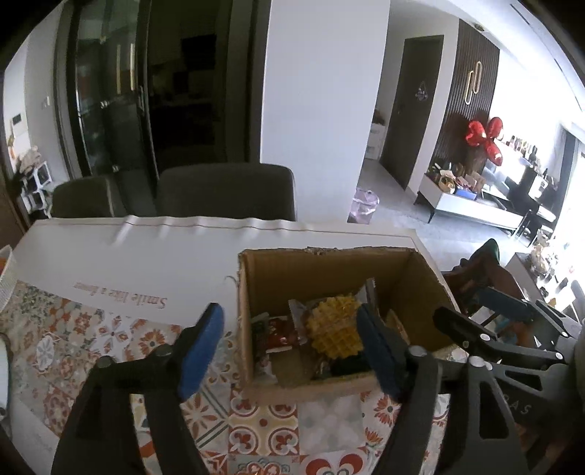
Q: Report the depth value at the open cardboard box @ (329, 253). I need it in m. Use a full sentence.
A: Measured from the camera, the open cardboard box @ (329, 253) is 0.258 metres away.
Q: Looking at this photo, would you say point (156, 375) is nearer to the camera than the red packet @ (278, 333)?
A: yes
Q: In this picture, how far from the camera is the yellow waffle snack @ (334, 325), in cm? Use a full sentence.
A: The camera sees the yellow waffle snack @ (334, 325) at a depth of 27.7 centimetres.
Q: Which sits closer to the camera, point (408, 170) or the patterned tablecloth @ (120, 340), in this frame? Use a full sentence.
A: Comparing how far point (408, 170) and the patterned tablecloth @ (120, 340) are from the camera, the nearer is the patterned tablecloth @ (120, 340).
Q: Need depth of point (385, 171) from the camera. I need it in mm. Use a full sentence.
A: The camera sees point (385, 171) at a depth of 2891 millimetres.
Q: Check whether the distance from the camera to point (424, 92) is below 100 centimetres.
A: no
